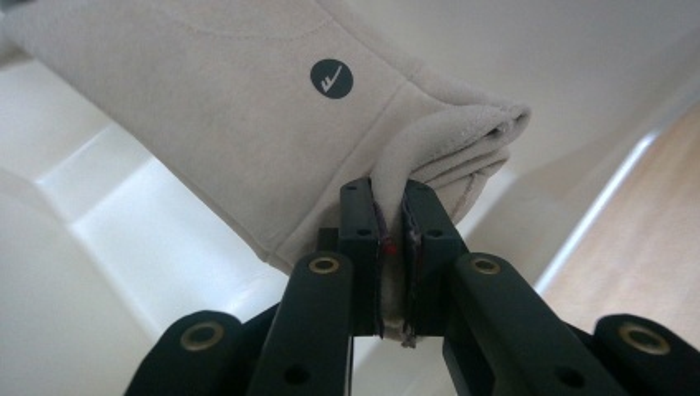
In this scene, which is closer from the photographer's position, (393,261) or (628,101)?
(393,261)

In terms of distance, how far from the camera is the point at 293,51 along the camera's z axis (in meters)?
0.144

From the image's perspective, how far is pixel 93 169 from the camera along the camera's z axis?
0.810 feet

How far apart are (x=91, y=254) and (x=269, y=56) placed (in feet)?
0.563

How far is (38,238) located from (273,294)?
13.5 centimetres

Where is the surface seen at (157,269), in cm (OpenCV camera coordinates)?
(-11.2, 4.2, 20.8)

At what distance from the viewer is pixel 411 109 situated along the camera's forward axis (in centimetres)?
13.4

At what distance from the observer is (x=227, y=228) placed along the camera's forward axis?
0.702 feet

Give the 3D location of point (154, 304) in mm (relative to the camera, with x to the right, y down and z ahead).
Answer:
(-109, 59, 199)

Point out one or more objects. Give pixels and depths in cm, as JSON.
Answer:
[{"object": "cuff", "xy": [428, 152], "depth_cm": 11.0}]

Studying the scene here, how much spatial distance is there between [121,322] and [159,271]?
0.033 metres

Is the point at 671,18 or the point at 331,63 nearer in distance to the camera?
the point at 331,63

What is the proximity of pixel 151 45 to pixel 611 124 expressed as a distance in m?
0.251

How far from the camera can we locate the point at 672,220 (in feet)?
0.621

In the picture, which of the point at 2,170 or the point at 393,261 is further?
the point at 2,170

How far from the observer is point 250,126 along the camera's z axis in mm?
128

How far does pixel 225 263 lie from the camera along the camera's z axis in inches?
8.06

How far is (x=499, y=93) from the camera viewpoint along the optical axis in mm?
237
